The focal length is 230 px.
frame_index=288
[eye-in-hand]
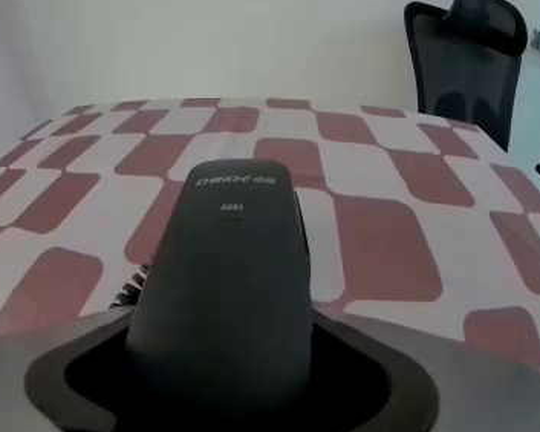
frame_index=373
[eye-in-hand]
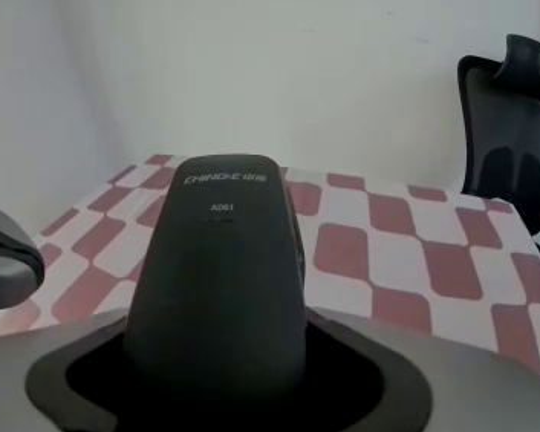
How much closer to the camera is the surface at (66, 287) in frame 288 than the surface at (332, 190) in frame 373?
10.8 in.
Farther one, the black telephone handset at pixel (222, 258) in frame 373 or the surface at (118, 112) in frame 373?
The surface at (118, 112) in frame 373.
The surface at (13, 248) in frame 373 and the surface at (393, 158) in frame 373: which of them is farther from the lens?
The surface at (393, 158) in frame 373.
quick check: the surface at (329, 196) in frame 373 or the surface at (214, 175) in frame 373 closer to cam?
The surface at (214, 175) in frame 373.
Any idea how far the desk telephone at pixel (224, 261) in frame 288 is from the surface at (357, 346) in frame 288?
2.5 in.
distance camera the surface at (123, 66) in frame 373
33.5 in.
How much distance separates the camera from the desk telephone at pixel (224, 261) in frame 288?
3.7 in.
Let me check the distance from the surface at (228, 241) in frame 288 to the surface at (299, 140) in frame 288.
7.0 in.
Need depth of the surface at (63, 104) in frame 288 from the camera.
31.5 in.
